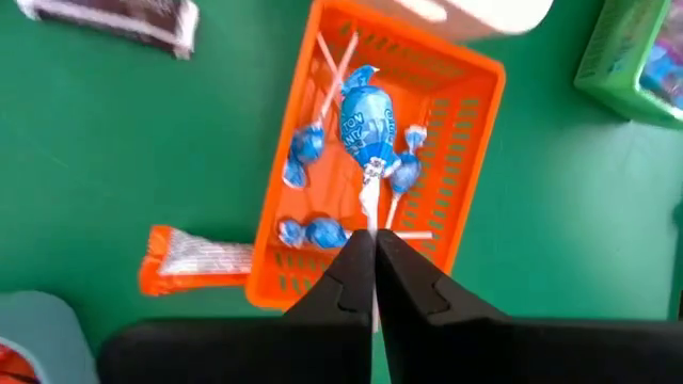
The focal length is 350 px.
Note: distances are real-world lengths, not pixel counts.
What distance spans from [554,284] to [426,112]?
0.208 metres

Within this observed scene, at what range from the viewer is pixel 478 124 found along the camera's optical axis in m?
0.200

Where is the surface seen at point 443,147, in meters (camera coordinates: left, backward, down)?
(-0.067, -0.223, -0.028)

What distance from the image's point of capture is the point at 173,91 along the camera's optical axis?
19.6cm

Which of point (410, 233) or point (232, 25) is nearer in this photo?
point (232, 25)

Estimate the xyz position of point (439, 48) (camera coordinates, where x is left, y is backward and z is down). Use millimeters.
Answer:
(-53, -183, -76)

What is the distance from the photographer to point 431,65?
0.204 meters

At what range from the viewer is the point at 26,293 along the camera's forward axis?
0.184 meters

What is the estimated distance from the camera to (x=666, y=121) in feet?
0.880

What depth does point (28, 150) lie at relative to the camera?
180 mm

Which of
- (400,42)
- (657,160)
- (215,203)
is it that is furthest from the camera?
(657,160)

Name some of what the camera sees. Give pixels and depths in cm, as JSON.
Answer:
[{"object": "blue lollipop", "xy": [367, 122], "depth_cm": 10.6}, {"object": "orange tray", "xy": [460, 139], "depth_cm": 21.1}]

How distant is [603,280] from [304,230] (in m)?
0.304

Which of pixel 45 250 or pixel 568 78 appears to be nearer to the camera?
pixel 45 250

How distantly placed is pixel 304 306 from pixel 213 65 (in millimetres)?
180

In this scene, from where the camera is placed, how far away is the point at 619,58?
0.238 m

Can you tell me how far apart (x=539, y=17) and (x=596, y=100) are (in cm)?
17.6

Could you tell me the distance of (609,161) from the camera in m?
0.310
